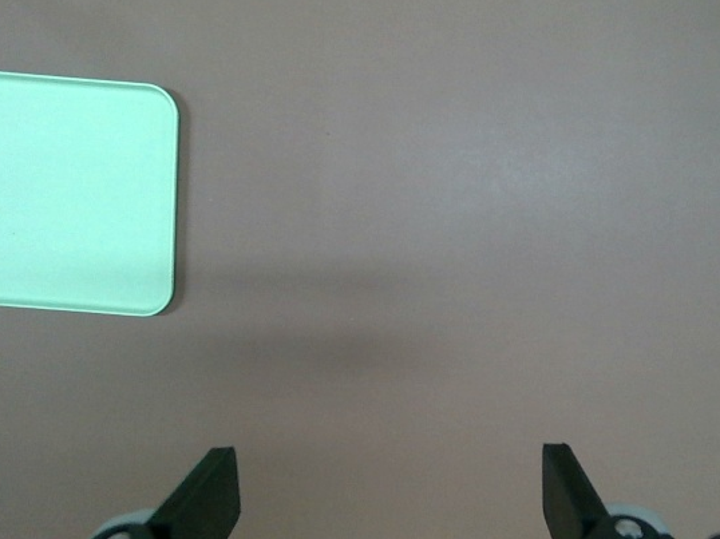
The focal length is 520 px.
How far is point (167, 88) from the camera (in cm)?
58.5
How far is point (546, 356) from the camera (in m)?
0.62
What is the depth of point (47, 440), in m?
0.63
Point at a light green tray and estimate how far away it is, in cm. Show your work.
Pixel: (83, 147)
Opposite edges: (79, 310), (86, 80)
Span in the image = √((86 − 79)² + (310 − 80)²) = 230 px
Real span ≈ 26.6 cm
Depth = focal length × real span ÷ span in the image = 520 × 26.6 ÷ 230 = 60.1 cm
